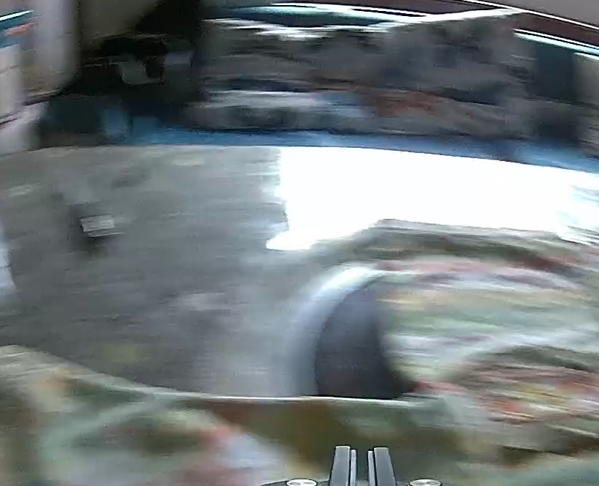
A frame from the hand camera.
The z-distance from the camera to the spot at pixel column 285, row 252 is 39 cm.
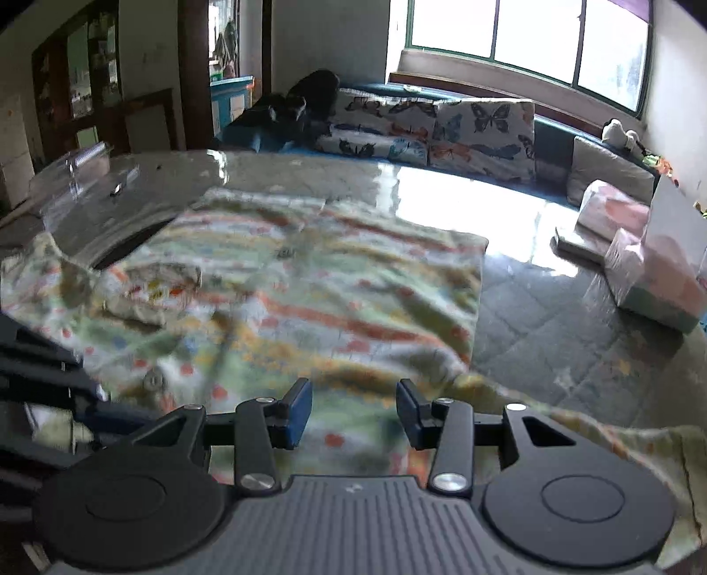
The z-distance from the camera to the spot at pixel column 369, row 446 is 15 cm.
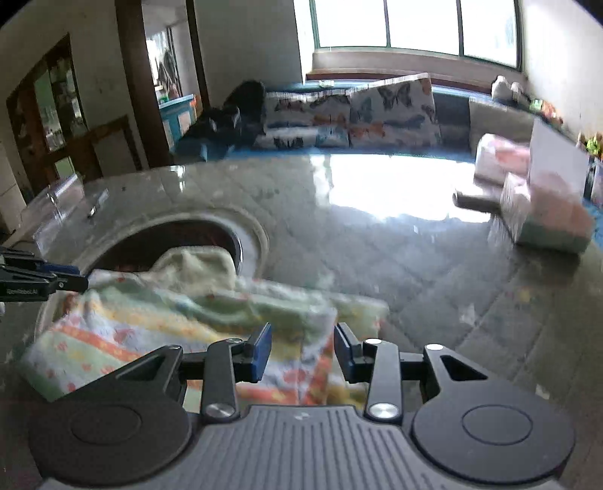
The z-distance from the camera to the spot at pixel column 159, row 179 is 53 cm.
